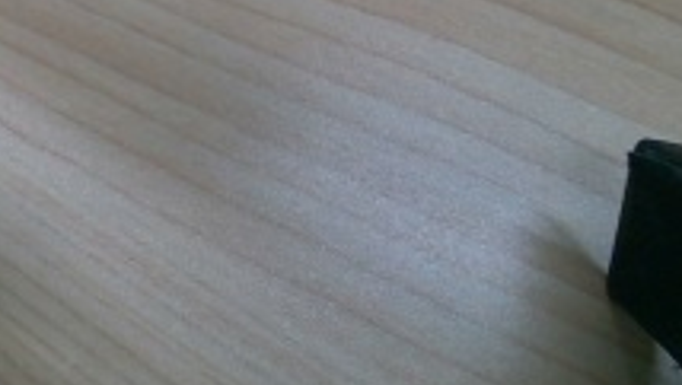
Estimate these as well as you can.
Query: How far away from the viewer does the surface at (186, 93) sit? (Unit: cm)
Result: 10.6
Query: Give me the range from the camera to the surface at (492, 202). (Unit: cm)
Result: 10.8
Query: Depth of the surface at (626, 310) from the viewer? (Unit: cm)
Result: 10.6
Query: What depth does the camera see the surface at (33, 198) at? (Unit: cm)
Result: 9.6
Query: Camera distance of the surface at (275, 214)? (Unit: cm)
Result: 10.2
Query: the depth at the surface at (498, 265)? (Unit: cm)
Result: 10.5
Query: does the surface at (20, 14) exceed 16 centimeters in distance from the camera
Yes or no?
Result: no
